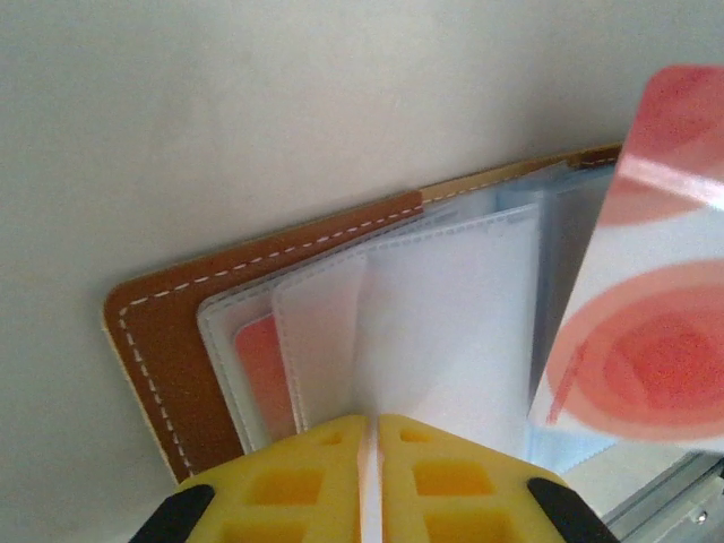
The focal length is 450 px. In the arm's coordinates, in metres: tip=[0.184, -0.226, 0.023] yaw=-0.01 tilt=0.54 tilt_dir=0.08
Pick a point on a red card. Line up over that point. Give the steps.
Red card: pixel (268, 375)
Spot straight below the gripper: (346, 408)
Gap right in the image ~ -0.019 m
Gap up in the image ~ 0.021 m
Image right, in the arm's axes = (cos(yaw), sin(yaw)) = (cos(-0.01), sin(-0.01)) = (1.000, -0.010)
Image up, in the arm's axes = (-sin(yaw), cos(yaw)) = (0.010, 1.000)
Move = gap right * image right + gap up * image up = -0.019 * (1.000, -0.010) + 0.021 * (0.010, 1.000) = (-0.019, 0.021) m
Goal = tip + move = (0.184, -0.226) + (-0.019, 0.021) = (0.165, -0.205) m
Distance to move = sqrt((-0.019)**2 + 0.021**2) = 0.028 m
Lined up before moving (within 0.02 m)? 0.028 >= 0.02, so no
